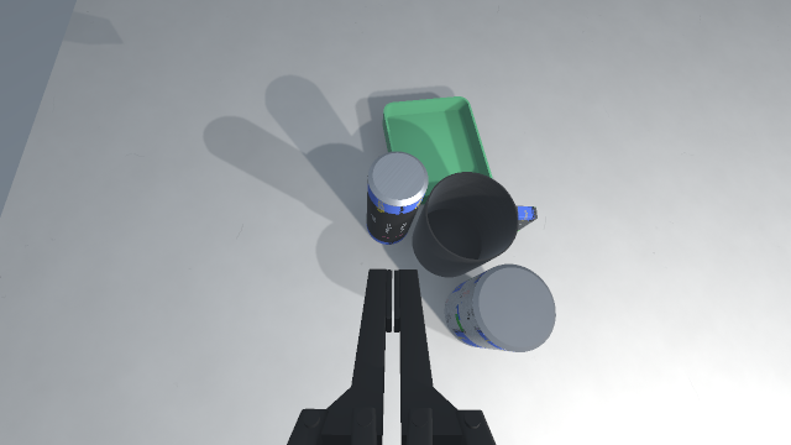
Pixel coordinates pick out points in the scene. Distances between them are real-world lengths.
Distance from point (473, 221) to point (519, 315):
15.6 centimeters
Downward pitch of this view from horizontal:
70 deg
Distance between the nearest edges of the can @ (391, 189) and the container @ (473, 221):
0.5 centimeters
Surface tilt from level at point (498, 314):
0 deg
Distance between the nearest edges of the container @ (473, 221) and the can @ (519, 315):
0.8 centimeters
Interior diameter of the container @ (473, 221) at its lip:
8.7 centimeters
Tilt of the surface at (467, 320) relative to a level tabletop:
90 deg
